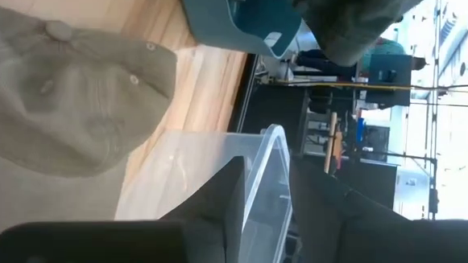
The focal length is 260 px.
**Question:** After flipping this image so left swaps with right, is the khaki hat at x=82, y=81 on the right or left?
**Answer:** Right

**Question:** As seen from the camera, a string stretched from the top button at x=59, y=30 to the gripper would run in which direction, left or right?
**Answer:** Right

